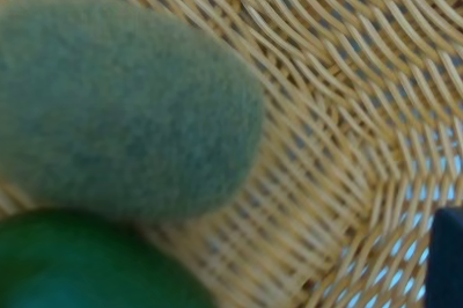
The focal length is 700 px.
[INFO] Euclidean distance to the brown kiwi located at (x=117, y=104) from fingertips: 43 millimeters
